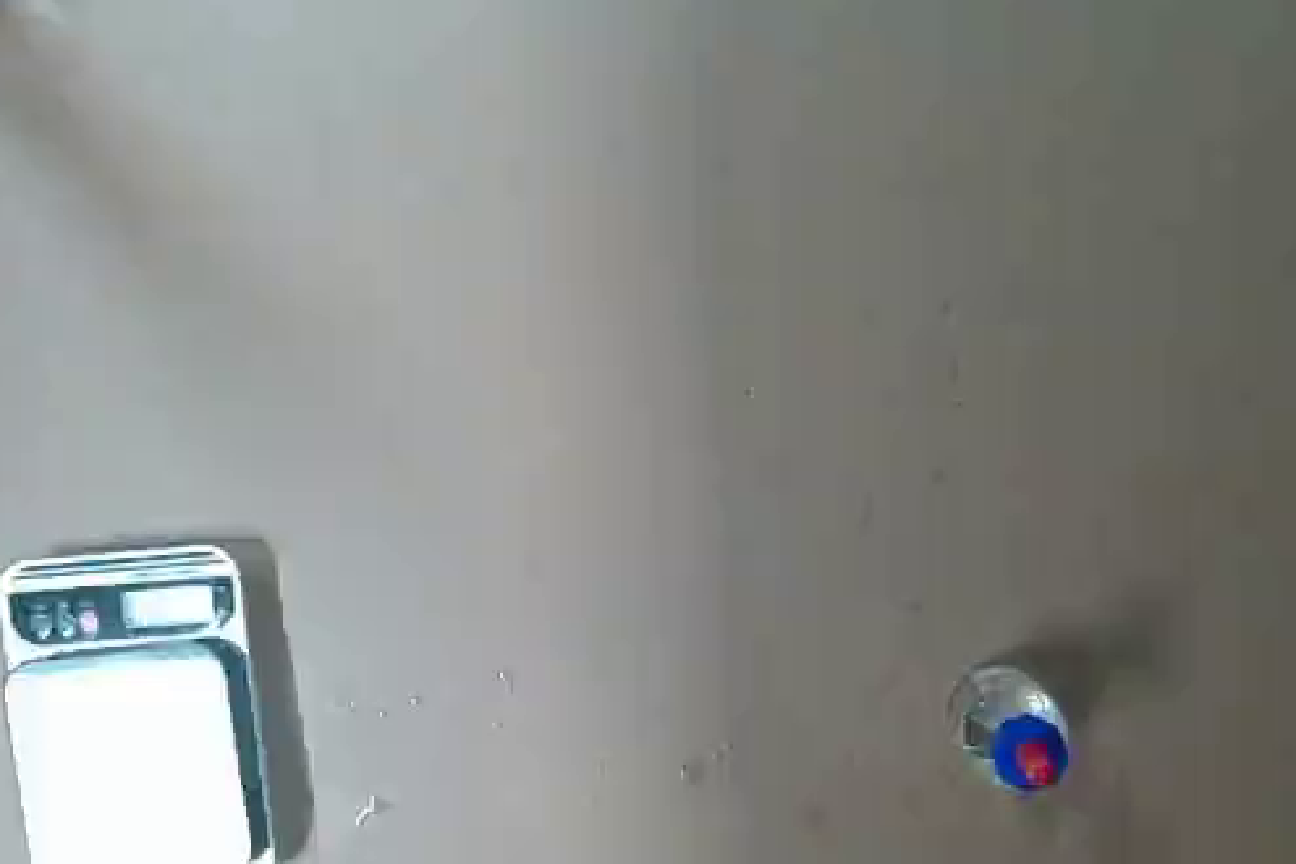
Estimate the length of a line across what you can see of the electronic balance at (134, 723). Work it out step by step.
Actual size: about 14.4 cm
Opposite edges: (11, 737), (256, 711)
Size in pixels = sqrt((256 - 11)^2 + (737 - 711)^2) = 246 px
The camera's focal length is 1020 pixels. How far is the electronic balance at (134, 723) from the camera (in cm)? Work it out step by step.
Depth = focal length * actual size / size in pixels = 1020 * 14.4 / 246 = 59.7 cm
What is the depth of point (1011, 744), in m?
0.481
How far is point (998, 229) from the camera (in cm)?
56.5
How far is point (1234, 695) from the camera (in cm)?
58.1
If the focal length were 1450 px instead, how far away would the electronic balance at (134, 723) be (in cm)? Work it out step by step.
Depth = focal length * actual size / size in pixels = 1450 * 14.4 / 246 = 84.9 cm
